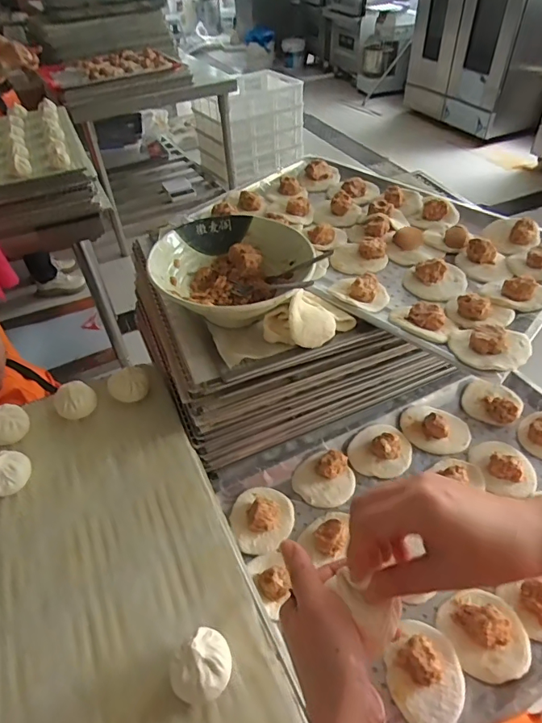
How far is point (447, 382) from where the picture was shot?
79.3cm

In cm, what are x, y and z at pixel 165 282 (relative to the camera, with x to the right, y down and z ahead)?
(-13.7, -10.2, 60.3)

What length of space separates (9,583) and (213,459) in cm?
27.2

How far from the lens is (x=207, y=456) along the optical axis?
2.122ft

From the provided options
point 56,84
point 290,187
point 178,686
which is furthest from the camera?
point 56,84

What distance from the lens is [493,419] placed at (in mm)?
745

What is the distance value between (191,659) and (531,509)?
1.015 feet

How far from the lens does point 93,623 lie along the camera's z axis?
463 millimetres

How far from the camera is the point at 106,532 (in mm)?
529

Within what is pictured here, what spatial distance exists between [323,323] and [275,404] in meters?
0.14

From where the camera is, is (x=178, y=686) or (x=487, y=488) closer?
(x=178, y=686)

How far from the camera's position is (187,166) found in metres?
2.47

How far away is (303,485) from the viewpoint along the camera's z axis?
2.241 feet

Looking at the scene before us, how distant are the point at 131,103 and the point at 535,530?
1.99 m

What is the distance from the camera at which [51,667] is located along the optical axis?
1.434 ft

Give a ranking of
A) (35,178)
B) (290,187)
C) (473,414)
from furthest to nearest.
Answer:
(35,178), (290,187), (473,414)

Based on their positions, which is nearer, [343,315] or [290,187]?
[343,315]

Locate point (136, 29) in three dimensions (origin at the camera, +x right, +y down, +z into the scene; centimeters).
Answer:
(-51.2, -126.5, 176.9)

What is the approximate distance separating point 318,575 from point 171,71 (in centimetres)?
189.1

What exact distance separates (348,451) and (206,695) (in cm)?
38.4

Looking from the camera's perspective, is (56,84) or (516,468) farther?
(56,84)

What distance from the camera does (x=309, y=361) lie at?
0.62 metres

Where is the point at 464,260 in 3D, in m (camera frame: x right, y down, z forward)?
(0.307, -0.160, 0.735)
